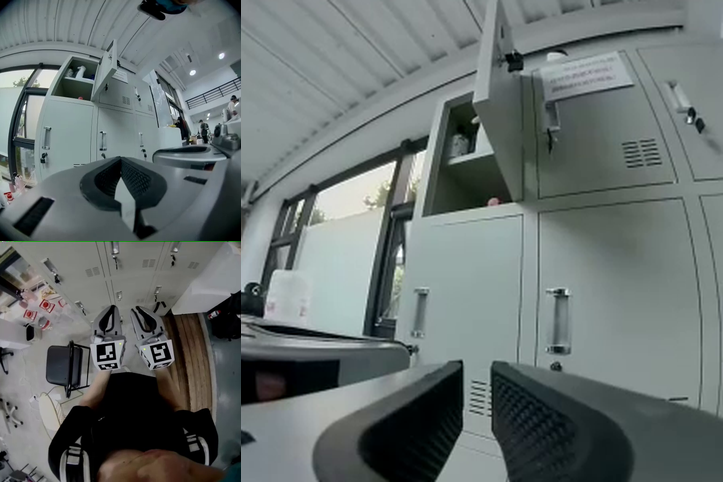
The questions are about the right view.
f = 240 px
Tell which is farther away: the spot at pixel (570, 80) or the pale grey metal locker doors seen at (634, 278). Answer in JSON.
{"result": "spot at pixel (570, 80)"}
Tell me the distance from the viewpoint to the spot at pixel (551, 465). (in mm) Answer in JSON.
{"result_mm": 62}
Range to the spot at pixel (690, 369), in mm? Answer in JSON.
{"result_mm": 267}
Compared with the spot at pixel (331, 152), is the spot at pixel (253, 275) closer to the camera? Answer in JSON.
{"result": false}
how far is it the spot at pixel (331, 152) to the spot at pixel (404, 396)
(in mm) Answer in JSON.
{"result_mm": 2776}
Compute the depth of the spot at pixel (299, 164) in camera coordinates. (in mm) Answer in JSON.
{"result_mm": 2474}
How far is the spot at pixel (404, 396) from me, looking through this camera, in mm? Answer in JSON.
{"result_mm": 72}
